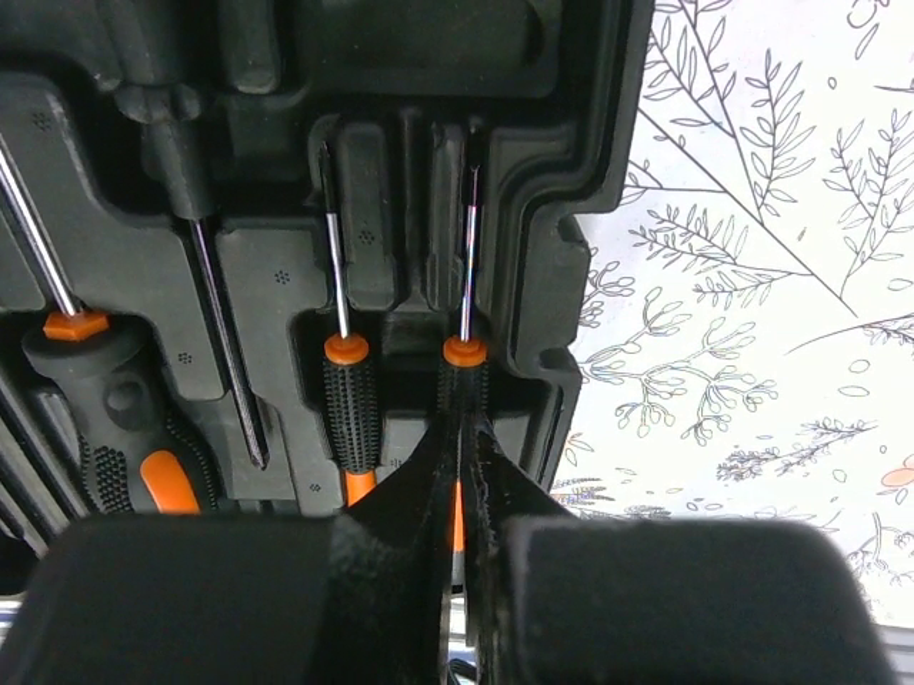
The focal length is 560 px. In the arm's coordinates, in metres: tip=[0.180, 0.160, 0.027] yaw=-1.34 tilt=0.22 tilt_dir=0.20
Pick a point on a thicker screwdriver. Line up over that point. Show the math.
Thicker screwdriver: pixel (144, 463)
Going straight down, the gripper lands at: (459, 356)
Error right in the picture ≈ -0.085 m
Error up in the picture ≈ -0.011 m
Picture right, in the arm's axes = (cos(yaw), sin(yaw)) = (cos(-1.34), sin(-1.34)) = (0.229, -0.973)
Picture up, in the arm's axes = (-sin(yaw), cos(yaw)) = (0.973, 0.229)
Move = error right · picture right + error up · picture up = -0.085 · (0.229, -0.973) + (-0.011) · (0.973, 0.229) = (-0.030, 0.080) m
Goal = tip + move = (0.180, 0.160) + (-0.030, 0.080) = (0.150, 0.240) m
Distance to move = √((-0.030)² + 0.080²) = 0.085 m
Lined up already (within 0.02 m)? 0.085 ≥ 0.02, so no
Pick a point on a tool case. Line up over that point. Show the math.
Tool case: pixel (389, 79)
Going straight down, the gripper lands at: (459, 356)
Error right in the picture ≈ -0.014 m
Error up in the picture ≈ 0.079 m
Picture right, in the arm's axes = (cos(yaw), sin(yaw)) = (cos(-1.34), sin(-1.34)) = (0.229, -0.973)
Picture up, in the arm's axes = (-sin(yaw), cos(yaw)) = (0.973, 0.229)
Move = error right · picture right + error up · picture up = -0.014 · (0.229, -0.973) + 0.079 · (0.973, 0.229) = (0.074, 0.032) m
Goal = tip + move = (0.180, 0.160) + (0.074, 0.032) = (0.254, 0.192) m
Distance to move = √(0.074² + 0.032²) = 0.081 m
Lined up already (within 0.02 m)? 0.081 ≥ 0.02, so no
